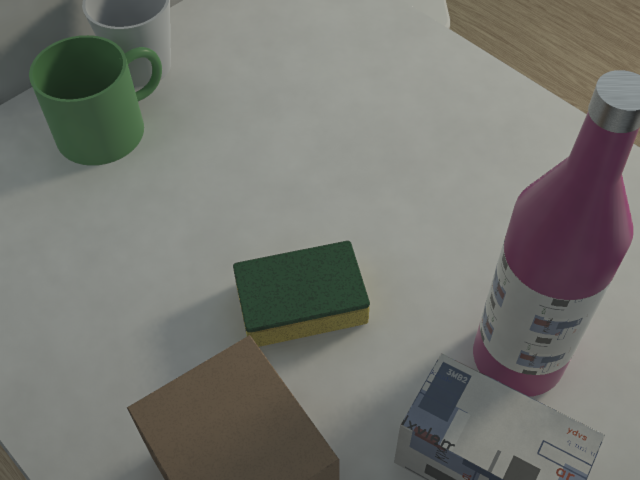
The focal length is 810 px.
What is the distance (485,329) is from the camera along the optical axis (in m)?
0.62

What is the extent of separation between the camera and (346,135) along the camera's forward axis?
81.9 centimetres

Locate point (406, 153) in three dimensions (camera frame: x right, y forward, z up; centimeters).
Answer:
(8.6, 80.3, 8.6)

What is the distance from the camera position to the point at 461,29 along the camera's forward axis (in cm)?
228.2

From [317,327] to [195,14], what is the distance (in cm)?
44.1

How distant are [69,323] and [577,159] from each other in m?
0.45

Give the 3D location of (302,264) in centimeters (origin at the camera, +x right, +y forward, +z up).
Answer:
(-1.5, 68.8, -2.1)

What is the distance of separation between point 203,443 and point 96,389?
6.47 inches

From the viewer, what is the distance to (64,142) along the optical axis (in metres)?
0.78

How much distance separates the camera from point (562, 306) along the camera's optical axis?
0.54m

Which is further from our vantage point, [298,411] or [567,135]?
[567,135]

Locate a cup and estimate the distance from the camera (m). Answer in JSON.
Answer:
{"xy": [134, 35], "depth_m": 0.795}

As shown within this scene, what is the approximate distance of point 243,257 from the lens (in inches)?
28.89

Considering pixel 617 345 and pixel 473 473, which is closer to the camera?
pixel 473 473

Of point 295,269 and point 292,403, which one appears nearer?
point 292,403

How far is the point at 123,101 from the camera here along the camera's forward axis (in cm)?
76.3

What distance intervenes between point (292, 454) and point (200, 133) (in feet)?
1.30

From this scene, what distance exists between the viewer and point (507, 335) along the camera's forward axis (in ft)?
1.94

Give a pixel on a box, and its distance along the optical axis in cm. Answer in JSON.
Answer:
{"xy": [489, 432], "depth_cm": 55.7}
